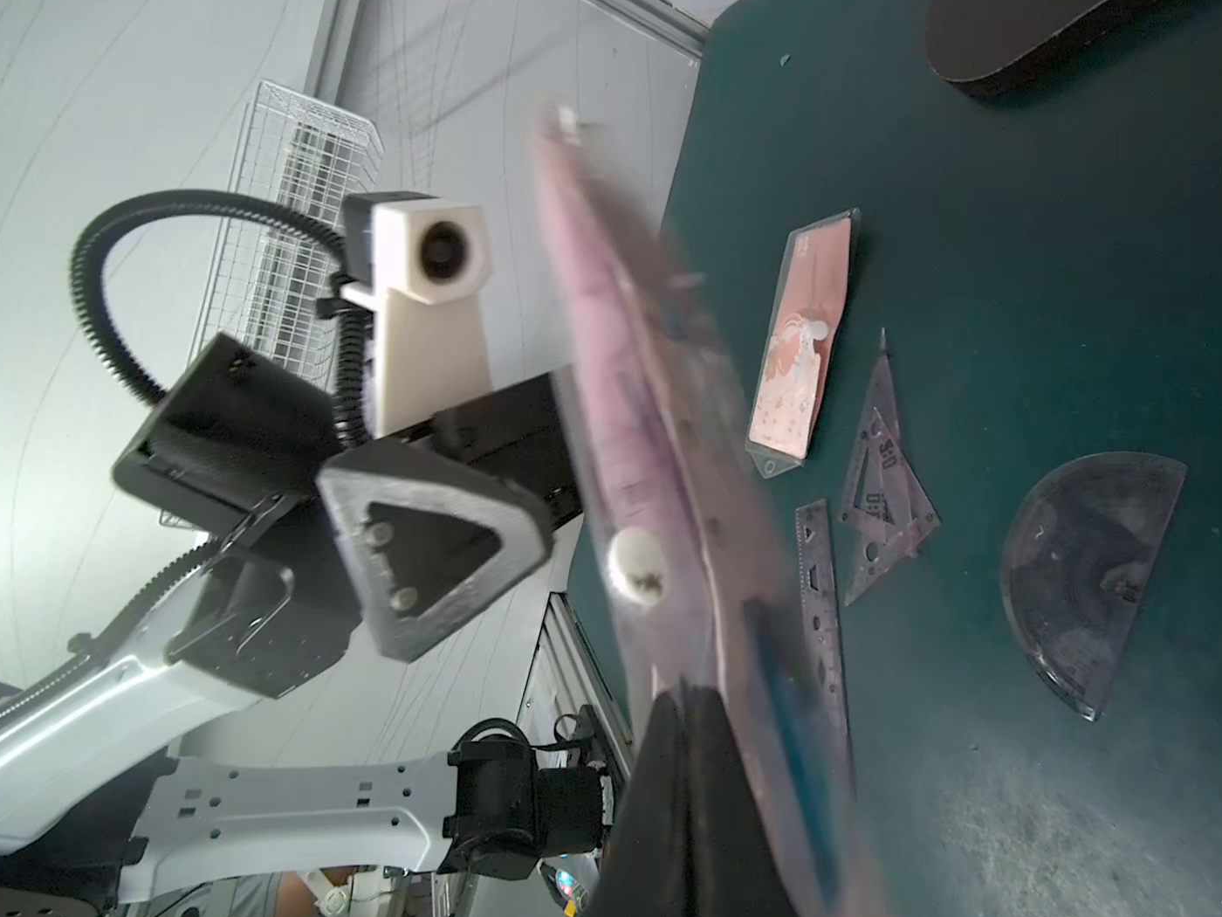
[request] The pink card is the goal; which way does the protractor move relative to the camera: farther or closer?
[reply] Farther
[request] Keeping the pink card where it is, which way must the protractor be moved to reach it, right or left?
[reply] Left
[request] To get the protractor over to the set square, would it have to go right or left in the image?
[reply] Left
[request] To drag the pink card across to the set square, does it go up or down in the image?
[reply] Down
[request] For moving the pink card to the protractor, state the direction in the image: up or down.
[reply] Down
